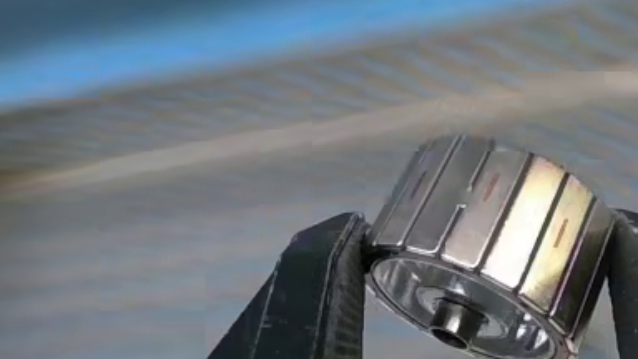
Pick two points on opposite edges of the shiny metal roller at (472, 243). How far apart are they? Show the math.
Real span ≈ 3.3 cm
Opposite edges: (381, 213), (600, 287)
Apparent span = √((600 − 381)² + (287 − 213)²) = 231 px
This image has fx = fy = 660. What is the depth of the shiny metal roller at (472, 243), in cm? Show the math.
Distance from the camera = focal length × real span ÷ apparent span = 660 × 3.3 ÷ 231 = 9.4 cm
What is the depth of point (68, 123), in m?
0.283
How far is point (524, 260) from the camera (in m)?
0.088
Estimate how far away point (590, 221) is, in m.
0.094
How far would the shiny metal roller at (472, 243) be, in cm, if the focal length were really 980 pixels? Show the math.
Distance from the camera = focal length × real span ÷ apparent span = 980 × 3.3 ÷ 231 = 14.0 cm
